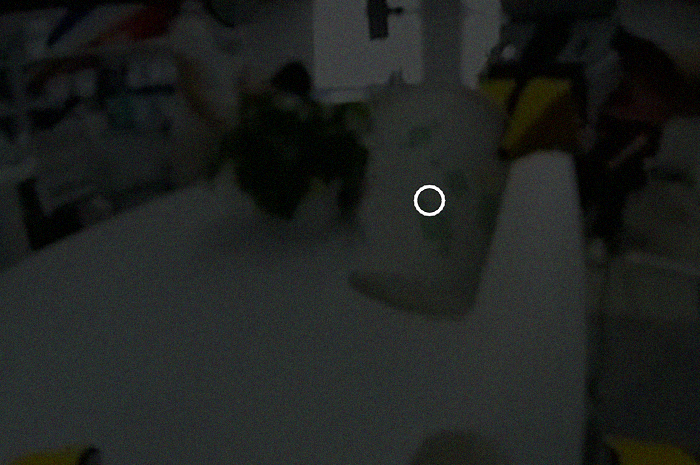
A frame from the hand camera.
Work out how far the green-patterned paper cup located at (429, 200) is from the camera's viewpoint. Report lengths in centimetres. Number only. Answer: 15.4
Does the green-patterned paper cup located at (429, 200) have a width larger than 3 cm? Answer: Yes
